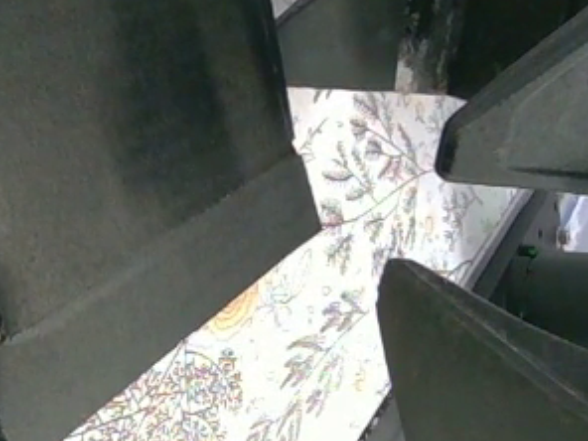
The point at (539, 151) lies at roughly 18.6 centimetres from the camera.
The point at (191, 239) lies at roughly 19.9 centimetres from the camera.
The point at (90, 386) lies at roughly 16.9 centimetres from the camera.
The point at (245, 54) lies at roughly 22.0 centimetres from the camera.
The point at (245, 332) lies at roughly 28.1 centimetres from the camera.
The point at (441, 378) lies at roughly 12.5 centimetres from the camera.
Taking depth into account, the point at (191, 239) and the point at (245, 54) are 5.3 centimetres apart.
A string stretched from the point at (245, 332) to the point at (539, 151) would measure 12.6 centimetres.
